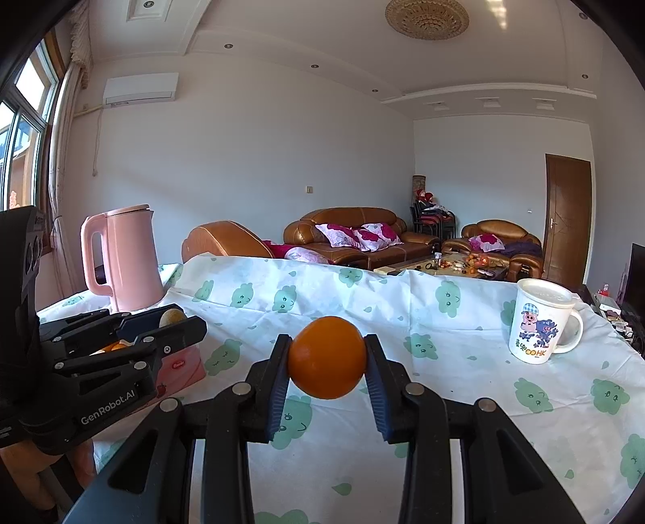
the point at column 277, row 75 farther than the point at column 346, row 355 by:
2.2m
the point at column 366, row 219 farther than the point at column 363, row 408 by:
3.1m
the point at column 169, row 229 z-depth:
2.1m
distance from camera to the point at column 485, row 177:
3.3m
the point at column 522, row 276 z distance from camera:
2.3m
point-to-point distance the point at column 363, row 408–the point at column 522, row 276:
3.2m
